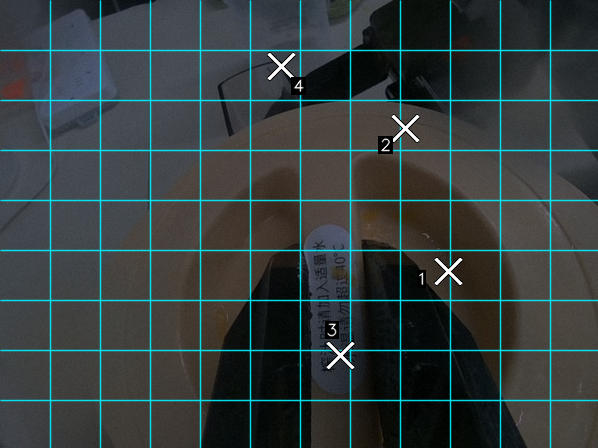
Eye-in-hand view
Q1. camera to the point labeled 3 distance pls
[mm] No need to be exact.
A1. 78 mm

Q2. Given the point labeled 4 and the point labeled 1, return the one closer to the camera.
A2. the point labeled 1

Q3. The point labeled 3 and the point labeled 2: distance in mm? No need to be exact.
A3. 76 mm

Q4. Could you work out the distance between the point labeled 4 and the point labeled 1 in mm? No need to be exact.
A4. 132 mm

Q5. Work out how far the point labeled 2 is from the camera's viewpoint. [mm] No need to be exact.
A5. 119 mm

